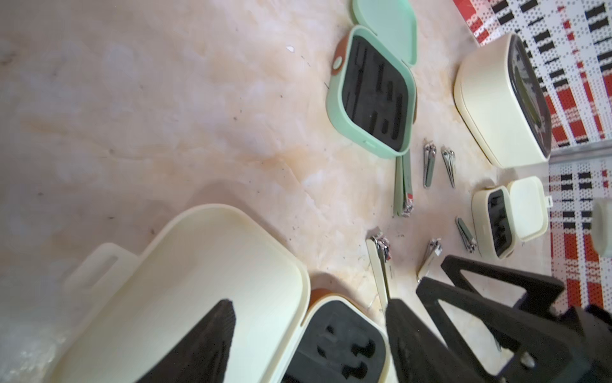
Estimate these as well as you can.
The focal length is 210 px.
Q1. If the green-handled clipper at [404, 202] were slid straight up to the top edge of the photo, would it still be in the left half?
(a) no (b) yes
A1. a

Q2. Treating the image as a 2D array with row 0 at the bottom, is the green-handled clipper at [404, 202] in a lower-numbered row than the black insert at [375, 89]?
(a) yes (b) no
A2. a

Q3. Would turning the camera right reduce the error in centring the green-handled clipper at [404, 202]?
(a) no (b) yes
A3. b

